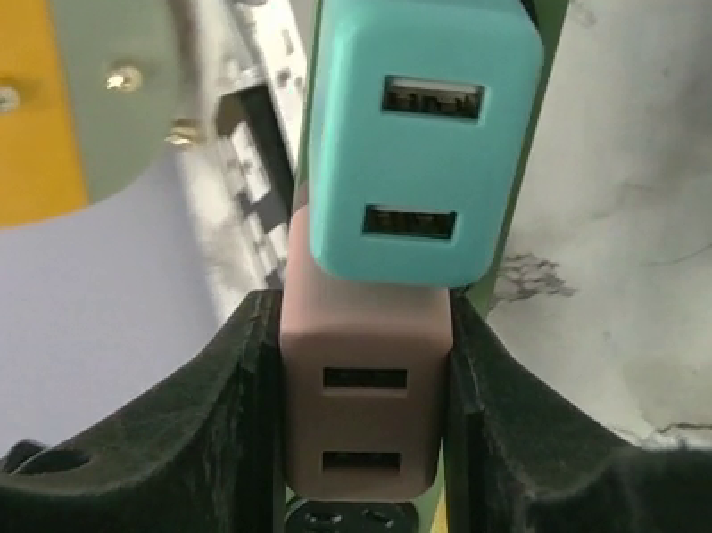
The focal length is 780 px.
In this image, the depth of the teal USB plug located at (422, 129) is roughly 9.6 cm.
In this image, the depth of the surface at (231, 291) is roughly 68.7 cm.
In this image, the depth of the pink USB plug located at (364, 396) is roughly 11.9 cm.
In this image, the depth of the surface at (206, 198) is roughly 67.0 cm.
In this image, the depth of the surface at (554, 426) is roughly 8.3 cm.
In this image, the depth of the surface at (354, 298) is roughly 11.7 cm.
